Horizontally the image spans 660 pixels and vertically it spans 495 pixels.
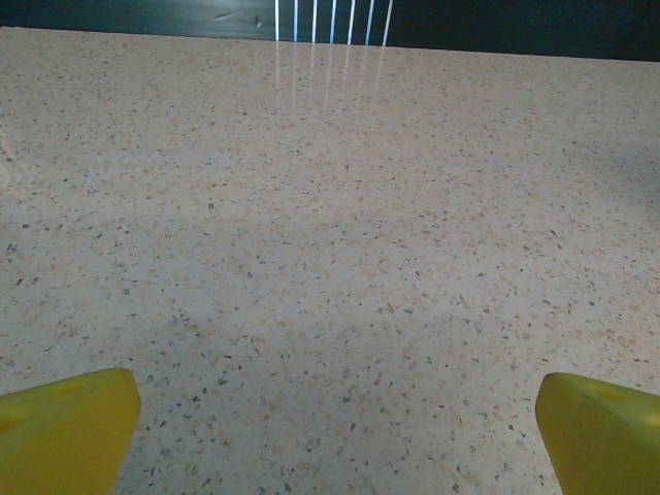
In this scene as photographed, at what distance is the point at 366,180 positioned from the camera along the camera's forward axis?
269 millimetres

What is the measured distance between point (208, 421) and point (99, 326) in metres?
0.071

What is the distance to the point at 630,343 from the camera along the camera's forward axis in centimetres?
20.0

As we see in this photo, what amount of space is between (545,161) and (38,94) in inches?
15.43

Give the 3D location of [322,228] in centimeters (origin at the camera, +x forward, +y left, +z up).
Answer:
(23.6, 0.5, 1.1)

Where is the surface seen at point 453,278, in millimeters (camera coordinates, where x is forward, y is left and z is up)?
(220, -67, -18)

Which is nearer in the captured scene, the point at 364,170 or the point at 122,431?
the point at 122,431

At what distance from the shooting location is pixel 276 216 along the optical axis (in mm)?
240

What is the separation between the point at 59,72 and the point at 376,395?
35.9 centimetres

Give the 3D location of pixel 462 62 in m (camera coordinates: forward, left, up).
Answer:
(0.409, -0.136, 0.189)

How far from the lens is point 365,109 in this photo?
33.0 centimetres

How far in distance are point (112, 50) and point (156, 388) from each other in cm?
33.6

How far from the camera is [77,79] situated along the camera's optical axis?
0.325m

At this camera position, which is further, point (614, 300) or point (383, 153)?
point (383, 153)

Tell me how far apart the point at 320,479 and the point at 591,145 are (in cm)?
32.4

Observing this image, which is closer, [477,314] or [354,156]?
[477,314]

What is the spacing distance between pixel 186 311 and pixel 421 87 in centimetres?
28.9

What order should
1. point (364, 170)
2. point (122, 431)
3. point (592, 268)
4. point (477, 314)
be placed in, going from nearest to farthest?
1. point (122, 431)
2. point (477, 314)
3. point (592, 268)
4. point (364, 170)

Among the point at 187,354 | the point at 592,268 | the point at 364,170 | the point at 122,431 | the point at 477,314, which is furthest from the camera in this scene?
the point at 364,170

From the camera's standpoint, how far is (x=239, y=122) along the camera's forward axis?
0.303 m

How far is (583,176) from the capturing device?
0.961ft

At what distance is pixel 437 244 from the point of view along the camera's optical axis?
235 mm

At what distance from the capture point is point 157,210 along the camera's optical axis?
0.772 ft
